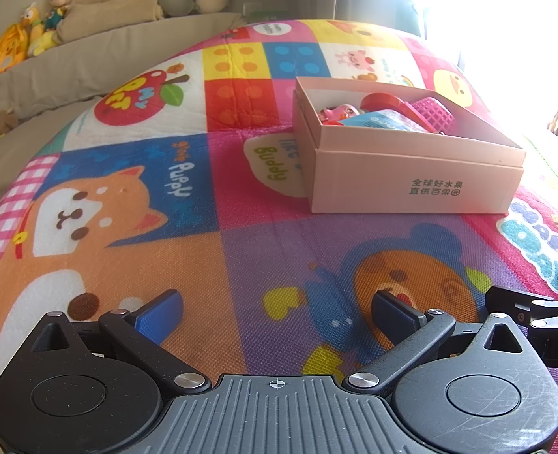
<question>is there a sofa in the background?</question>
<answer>yes, there's a beige sofa behind the mat.</answer>
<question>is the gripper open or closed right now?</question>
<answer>it's open</answer>
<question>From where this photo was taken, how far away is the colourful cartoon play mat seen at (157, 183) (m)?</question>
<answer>0.255 m</answer>
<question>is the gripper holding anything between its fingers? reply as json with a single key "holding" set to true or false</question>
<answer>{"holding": false}</answer>
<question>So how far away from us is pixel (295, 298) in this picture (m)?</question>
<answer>0.159 m</answer>
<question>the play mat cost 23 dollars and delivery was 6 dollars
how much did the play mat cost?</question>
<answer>the play mat cost 23 dollars.</answer>
